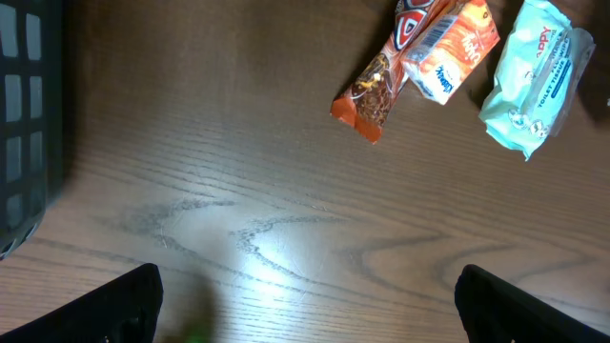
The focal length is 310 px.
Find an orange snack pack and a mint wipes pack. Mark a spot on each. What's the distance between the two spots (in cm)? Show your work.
Orange snack pack: pixel (450, 49), depth: about 23.7 cm
Mint wipes pack: pixel (547, 52), depth: about 25.0 cm
Difference across the image: about 8.6 cm
Depth difference = 25.0 - 23.7 = 1.3 cm
Distance = sqrt(difference across the image^2 + depth difference^2) = sqrt(8.6^2 + 1.3^2) = 8.7 cm
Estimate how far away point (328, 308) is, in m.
0.328
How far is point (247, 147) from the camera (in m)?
0.275
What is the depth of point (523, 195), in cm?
32.8
